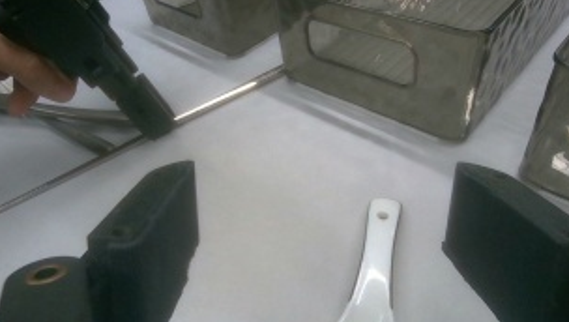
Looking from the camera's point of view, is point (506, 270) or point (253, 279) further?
point (253, 279)

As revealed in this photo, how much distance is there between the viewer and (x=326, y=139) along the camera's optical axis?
27.5 centimetres

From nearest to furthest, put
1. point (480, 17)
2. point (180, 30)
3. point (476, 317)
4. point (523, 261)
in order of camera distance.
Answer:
point (523, 261), point (476, 317), point (480, 17), point (180, 30)

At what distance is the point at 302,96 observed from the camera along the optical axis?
1.027 feet

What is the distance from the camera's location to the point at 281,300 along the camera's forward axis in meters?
0.197

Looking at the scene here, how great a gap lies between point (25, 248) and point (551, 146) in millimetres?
296

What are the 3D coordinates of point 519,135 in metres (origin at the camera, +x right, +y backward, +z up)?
(0.148, -0.254, 0.016)

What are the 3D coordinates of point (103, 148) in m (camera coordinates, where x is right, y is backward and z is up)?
(-0.132, -0.298, 0.009)

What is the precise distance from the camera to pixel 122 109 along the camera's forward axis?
0.891 feet

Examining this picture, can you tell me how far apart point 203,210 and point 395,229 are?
0.366 ft

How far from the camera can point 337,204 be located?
23.4cm

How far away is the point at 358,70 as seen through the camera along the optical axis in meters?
0.269

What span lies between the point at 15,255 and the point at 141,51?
23.1 cm

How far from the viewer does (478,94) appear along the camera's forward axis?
0.752 feet

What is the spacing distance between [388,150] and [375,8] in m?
0.192

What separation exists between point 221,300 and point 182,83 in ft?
0.688

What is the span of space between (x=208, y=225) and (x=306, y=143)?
0.086m

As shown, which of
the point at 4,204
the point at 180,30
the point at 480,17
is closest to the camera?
the point at 4,204

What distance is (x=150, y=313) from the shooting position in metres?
0.069

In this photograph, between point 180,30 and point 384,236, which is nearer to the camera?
point 384,236

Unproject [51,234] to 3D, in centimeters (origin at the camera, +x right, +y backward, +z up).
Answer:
(-14.1, -24.7, -4.5)

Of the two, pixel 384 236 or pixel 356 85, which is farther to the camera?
pixel 356 85

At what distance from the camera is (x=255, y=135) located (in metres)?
0.288
